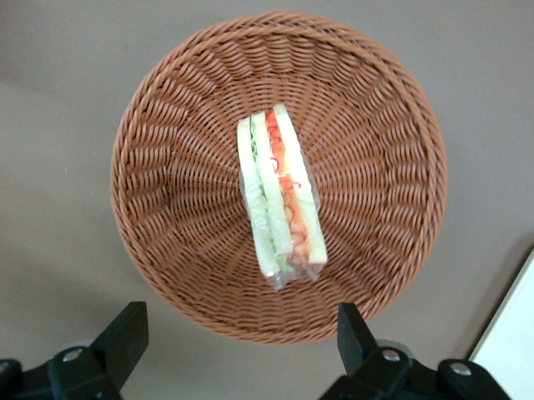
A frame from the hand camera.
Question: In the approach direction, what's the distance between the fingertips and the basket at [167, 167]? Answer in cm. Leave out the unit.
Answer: 17.4

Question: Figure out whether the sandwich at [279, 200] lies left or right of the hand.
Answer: right

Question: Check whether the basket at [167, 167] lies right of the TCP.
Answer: nope

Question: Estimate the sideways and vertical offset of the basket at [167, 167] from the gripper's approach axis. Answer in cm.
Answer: 8.9 to the left; 6.2 up

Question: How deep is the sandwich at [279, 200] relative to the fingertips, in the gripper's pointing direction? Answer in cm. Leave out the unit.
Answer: 7.9

